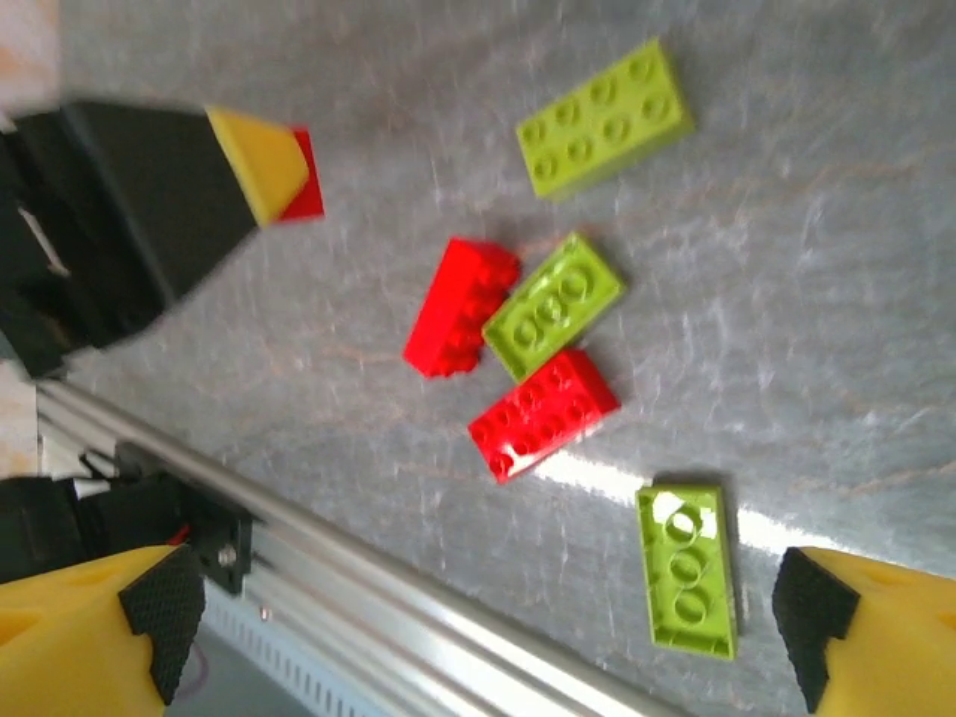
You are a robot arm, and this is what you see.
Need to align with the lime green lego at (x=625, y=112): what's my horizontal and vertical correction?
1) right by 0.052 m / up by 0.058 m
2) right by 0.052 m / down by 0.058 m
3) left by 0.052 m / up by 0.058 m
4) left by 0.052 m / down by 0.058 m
1) right by 0.052 m / up by 0.058 m
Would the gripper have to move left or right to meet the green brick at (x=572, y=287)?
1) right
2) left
1) right
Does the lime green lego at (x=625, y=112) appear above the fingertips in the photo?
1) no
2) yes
2) yes
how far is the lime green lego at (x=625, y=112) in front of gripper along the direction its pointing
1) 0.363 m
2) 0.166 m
2) 0.166 m
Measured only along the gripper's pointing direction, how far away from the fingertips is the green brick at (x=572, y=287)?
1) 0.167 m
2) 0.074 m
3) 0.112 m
1) 0.167 m
